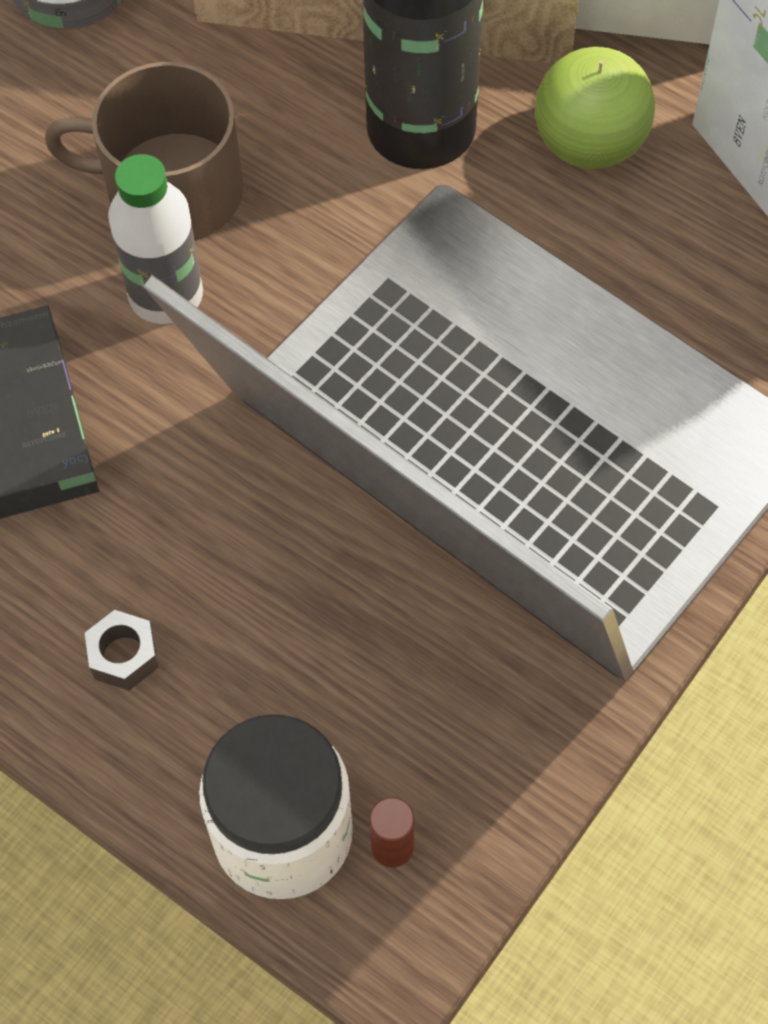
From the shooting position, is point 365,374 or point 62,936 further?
point 62,936

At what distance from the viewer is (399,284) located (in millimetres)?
1214

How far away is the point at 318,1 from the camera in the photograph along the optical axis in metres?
1.29

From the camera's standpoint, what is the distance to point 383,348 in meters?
1.19

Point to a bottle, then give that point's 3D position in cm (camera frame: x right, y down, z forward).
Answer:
(153, 236), at (-14.0, -16.8, 113.3)

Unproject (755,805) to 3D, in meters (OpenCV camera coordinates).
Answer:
(0.353, 0.279, 1.766)

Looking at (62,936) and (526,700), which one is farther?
(62,936)

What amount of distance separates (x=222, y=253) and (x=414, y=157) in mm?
146

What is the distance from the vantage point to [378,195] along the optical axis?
1.26 metres

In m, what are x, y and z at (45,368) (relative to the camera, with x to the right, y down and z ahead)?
(-0.213, -0.090, 1.170)

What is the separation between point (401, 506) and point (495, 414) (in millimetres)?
116

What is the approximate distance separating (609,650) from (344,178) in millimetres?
426

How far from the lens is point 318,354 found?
1190 mm

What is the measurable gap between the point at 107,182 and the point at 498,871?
51.5 cm

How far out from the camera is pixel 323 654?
1.11 meters

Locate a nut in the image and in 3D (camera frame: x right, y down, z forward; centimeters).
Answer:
(113, 632), at (-16.1, 7.2, 110.8)

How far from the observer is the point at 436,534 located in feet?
3.59

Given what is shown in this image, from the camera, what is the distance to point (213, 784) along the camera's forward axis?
976 mm

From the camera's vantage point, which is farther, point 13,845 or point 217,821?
point 13,845
